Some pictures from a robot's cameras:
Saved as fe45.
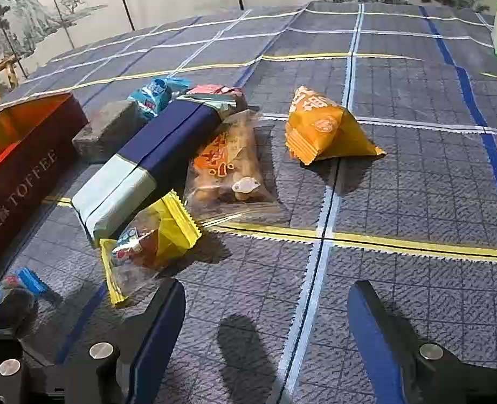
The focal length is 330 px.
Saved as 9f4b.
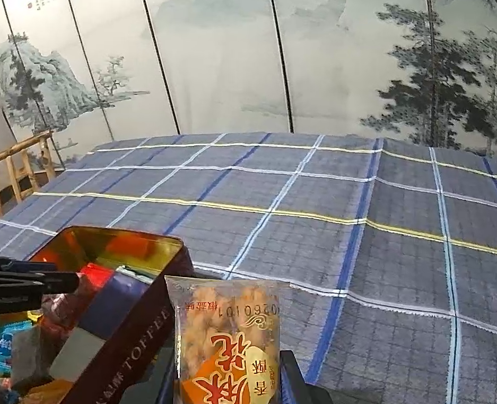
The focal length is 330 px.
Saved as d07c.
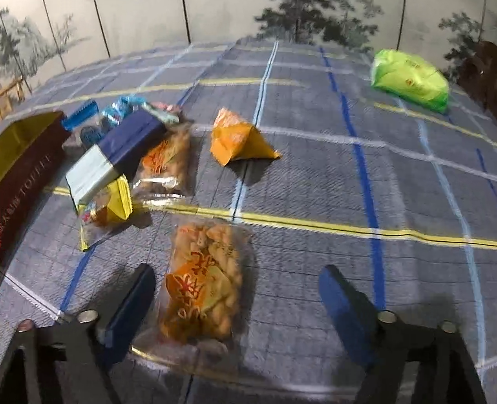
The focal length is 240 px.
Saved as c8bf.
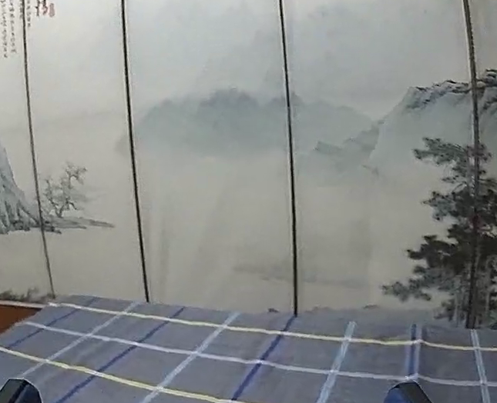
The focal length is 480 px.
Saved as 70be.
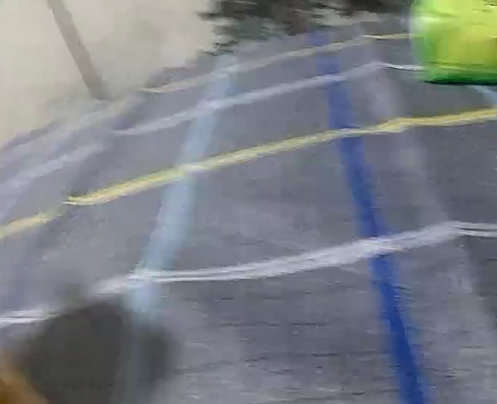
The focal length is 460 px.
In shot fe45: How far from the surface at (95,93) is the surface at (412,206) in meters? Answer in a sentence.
In the real scene, the surface at (412,206) and the surface at (95,93) are separated by 0.400m, point to point.
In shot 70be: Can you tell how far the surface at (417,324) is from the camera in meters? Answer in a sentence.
The surface at (417,324) has a depth from the camera of 0.146m.
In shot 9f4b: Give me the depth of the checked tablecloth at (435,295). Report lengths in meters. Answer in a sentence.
From the lens, the checked tablecloth at (435,295) is about 0.238m away.
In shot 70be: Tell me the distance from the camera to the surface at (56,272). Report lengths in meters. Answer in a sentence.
As far as I can tell, the surface at (56,272) is 0.256m from the camera.
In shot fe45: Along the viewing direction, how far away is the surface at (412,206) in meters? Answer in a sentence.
The distance from the camera to the surface at (412,206) is 0.159m.
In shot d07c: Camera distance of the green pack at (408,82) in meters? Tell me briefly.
The depth at the green pack at (408,82) is 0.277m.
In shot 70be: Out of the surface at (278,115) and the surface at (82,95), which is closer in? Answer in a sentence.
Between the surface at (82,95) and the surface at (278,115), the nearer to the camera turns out to be the surface at (278,115).
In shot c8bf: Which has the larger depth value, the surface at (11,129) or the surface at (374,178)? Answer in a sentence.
Comparing the surface at (374,178) and the surface at (11,129), the more distant object is the surface at (11,129).
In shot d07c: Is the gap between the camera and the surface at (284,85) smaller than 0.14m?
no
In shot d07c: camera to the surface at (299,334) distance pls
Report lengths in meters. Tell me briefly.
The surface at (299,334) sits 0.121m from the camera.
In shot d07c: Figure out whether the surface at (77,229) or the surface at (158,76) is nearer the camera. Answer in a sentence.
Of the surface at (158,76) and the surface at (77,229), the shallower in depth is the surface at (77,229).
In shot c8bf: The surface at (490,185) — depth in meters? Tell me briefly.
From the lens, the surface at (490,185) is about 1.102m away.
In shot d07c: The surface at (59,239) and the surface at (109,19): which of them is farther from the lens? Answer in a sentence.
Between the surface at (59,239) and the surface at (109,19), the more distant from the lens is the surface at (109,19).
